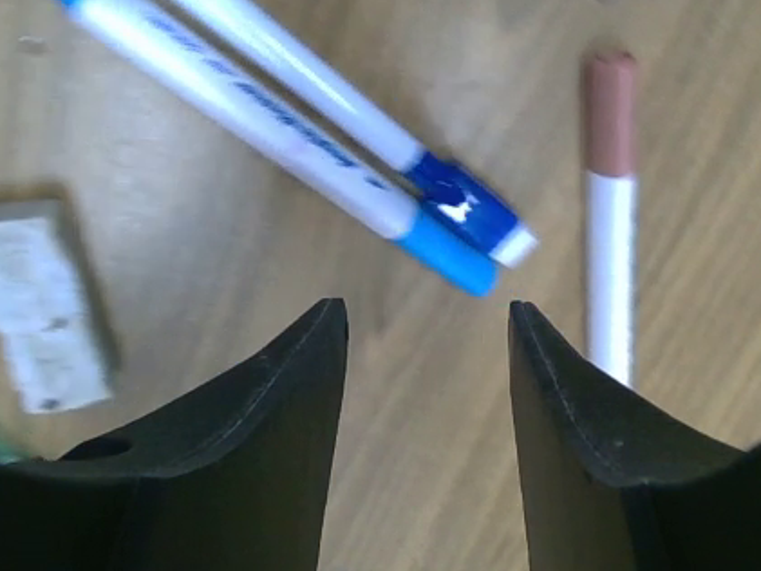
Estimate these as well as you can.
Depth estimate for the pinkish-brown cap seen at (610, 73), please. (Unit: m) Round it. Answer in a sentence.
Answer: The distance between the lens and the pinkish-brown cap seen at (610, 73) is 0.18 meters.
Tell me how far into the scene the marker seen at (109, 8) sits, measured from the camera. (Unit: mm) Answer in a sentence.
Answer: The marker seen at (109, 8) lies at roughly 142 millimeters from the camera.
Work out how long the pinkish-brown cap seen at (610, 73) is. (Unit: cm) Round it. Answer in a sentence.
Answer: Physically, the pinkish-brown cap seen at (610, 73) is about 3 centimeters in length.
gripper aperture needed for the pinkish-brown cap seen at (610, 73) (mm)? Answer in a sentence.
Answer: In reality, the pinkish-brown cap seen at (610, 73) is 12 millimeters wide.
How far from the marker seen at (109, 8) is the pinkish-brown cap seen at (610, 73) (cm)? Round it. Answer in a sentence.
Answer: A straight line from the pinkish-brown cap seen at (610, 73) to the marker seen at (109, 8) would be 12 centimeters long.
